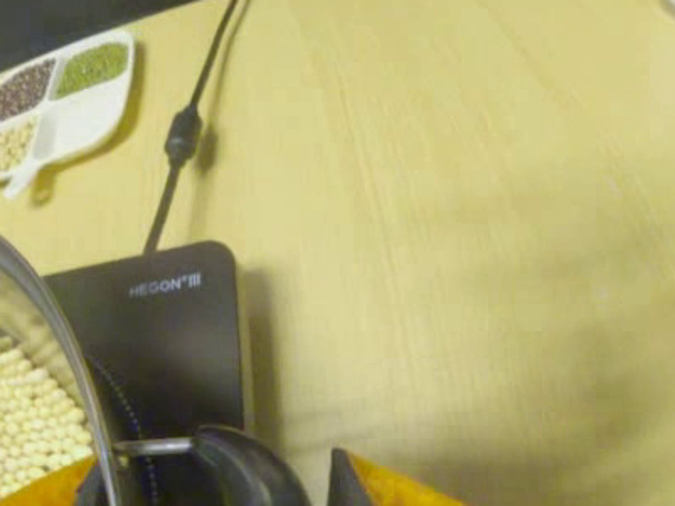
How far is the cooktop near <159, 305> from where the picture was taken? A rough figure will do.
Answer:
8 in
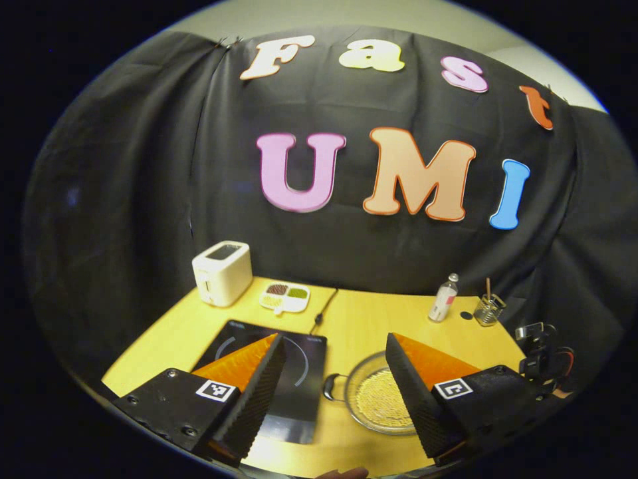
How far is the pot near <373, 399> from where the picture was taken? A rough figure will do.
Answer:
11 in
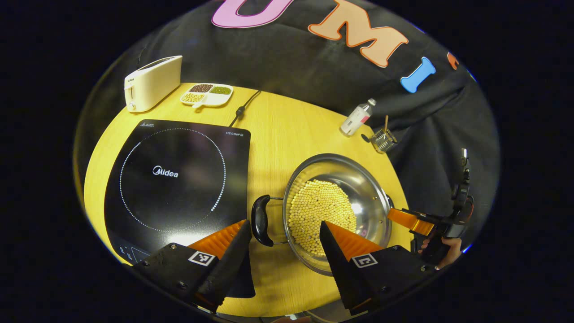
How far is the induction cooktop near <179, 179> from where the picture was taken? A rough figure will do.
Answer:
6 in
